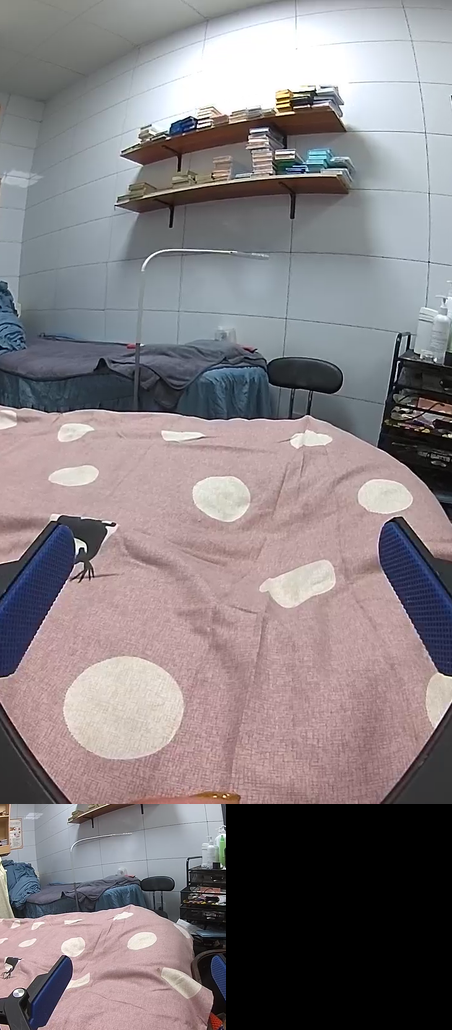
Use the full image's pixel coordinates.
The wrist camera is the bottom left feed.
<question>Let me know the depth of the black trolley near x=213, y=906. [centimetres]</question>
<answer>Approximately 70.6 cm.</answer>
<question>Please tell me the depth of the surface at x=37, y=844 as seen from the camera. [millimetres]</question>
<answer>Approximately 2832 mm.</answer>
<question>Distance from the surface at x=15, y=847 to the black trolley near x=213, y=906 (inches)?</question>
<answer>Approximately 125.4 in.</answer>
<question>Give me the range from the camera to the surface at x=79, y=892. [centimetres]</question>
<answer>Approximately 119.7 cm.</answer>
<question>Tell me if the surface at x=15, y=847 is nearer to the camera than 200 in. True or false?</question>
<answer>True.</answer>
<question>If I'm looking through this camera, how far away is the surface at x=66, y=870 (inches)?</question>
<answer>Approximately 94.4 in.</answer>
